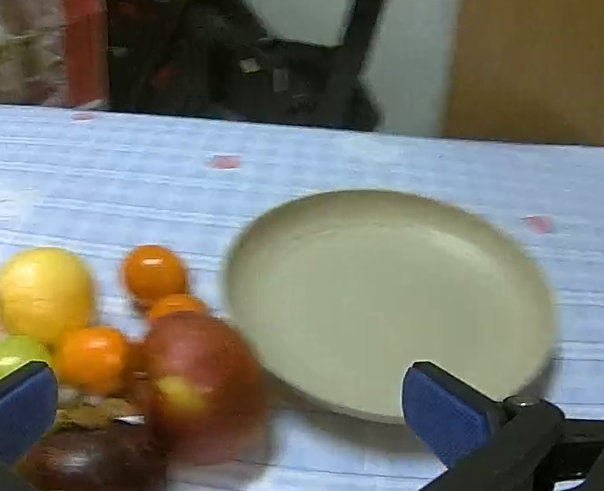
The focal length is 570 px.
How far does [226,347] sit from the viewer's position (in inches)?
9.60

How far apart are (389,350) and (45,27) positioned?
1111mm

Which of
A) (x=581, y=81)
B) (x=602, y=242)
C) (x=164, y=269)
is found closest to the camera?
(x=164, y=269)

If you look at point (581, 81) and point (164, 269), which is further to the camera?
point (581, 81)

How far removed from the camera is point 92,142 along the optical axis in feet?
1.66

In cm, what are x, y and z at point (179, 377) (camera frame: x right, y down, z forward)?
(-5.0, 5.5, 23.0)

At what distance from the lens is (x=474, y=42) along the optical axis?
0.63m

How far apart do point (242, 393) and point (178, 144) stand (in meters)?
0.33

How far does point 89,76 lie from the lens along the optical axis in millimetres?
1250

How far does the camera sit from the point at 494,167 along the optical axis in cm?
51.7

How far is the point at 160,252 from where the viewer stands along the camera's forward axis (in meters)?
0.32

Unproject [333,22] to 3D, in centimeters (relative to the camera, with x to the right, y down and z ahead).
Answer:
(8.8, -54.8, 135.7)

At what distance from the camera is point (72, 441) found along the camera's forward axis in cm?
19.3

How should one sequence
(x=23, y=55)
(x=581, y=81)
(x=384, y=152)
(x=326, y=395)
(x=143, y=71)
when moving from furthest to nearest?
(x=143, y=71)
(x=23, y=55)
(x=581, y=81)
(x=384, y=152)
(x=326, y=395)

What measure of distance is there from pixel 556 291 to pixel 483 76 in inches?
14.00

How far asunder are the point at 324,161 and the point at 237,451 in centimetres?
30.9

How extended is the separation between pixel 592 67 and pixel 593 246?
0.842ft

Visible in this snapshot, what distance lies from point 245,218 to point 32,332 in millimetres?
194

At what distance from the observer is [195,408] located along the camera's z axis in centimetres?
22.5

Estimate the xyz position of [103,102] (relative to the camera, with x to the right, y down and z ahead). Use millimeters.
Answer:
(-487, -356, 1342)

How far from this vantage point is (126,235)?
393 mm

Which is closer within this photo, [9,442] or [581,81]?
[9,442]

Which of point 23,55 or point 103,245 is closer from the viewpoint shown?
point 103,245
